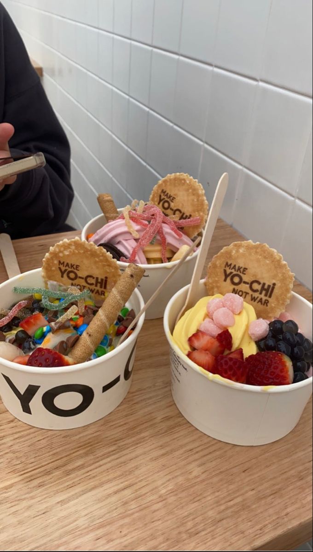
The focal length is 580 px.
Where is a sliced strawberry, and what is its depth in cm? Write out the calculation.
Location: (269, 369)
Edge pixels: (247, 367), (293, 370)
Span in the image = √((293 - 247)² + (370 - 367)²) = 46 px
Physical span ≈ 3.4 cm
Distance from the camera = focal length × physical span / span in the image = 580 × 3.4 / 46 = 42.9 cm
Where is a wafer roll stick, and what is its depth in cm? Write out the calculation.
Location: (107, 314)
Edge pixels: (75, 362), (139, 267)
Span in the image = √((139 - 75)² + (362 - 267)²) = 115 px
Physical span ≈ 9.1 cm
Distance from the camera = focal length × physical span / span in the image = 580 × 9.1 / 115 = 45.9 cm
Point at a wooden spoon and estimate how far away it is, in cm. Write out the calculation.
Location: (205, 243)
Edge pixels: (175, 324), (226, 173)
Span in the image = √((226 - 175)² + (324 - 173)²) = 159 px
Physical span ≈ 13.0 cm
Distance from the camera = focal length × physical span / span in the image = 580 × 13.0 / 159 = 47.4 cm
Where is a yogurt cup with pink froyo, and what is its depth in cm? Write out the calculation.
Location: (154, 235)
Edge pixels: (146, 318), (182, 174)
Span in the image = √((182 - 146)² + (318 - 174)²) = 148 px
Physical span ≈ 14.6 cm
Distance from the camera = focal length × physical span / span in the image = 580 × 14.6 / 148 = 57.2 cm
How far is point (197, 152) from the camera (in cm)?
76.4
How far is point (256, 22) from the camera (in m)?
0.605
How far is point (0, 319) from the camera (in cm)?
48.1
